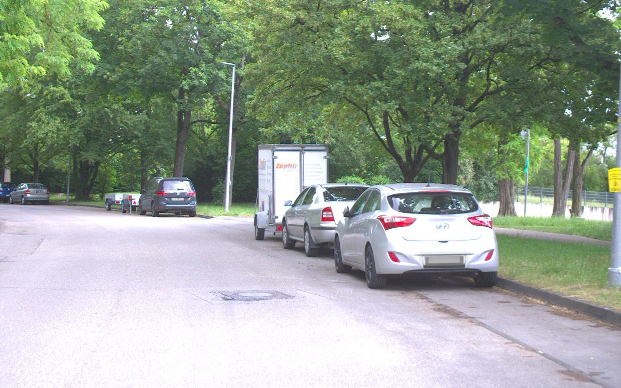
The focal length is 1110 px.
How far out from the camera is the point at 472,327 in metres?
11.7

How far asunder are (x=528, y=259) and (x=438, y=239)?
3701 mm

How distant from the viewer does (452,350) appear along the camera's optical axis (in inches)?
400

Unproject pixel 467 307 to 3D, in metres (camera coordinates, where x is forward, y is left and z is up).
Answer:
(13.47, -1.94, -1.41)

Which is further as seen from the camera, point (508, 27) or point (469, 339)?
point (508, 27)

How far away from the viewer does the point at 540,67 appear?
98.9 feet

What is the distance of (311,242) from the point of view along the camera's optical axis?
22.7m

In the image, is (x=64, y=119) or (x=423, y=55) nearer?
(x=423, y=55)

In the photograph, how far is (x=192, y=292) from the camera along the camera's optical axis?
48.4 ft

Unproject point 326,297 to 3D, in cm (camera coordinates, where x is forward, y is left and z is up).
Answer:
(1454, -24, -140)

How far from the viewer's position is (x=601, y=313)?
12.1 meters

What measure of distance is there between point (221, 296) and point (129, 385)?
6.05 m

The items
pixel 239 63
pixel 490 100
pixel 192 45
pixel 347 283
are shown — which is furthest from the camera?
pixel 192 45

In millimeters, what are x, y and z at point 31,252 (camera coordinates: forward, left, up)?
(22199, 5554, -1247)

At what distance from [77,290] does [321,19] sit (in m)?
11.9

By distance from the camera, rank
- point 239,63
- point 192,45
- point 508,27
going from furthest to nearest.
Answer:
point 192,45, point 239,63, point 508,27

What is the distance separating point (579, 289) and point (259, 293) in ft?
13.6

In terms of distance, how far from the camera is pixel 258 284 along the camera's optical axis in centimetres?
1625

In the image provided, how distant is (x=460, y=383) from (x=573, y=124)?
1829 centimetres

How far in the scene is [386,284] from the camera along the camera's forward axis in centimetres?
1532

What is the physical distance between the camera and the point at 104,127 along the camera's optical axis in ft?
226

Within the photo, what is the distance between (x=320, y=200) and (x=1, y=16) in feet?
31.0

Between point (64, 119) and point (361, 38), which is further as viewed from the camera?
point (64, 119)
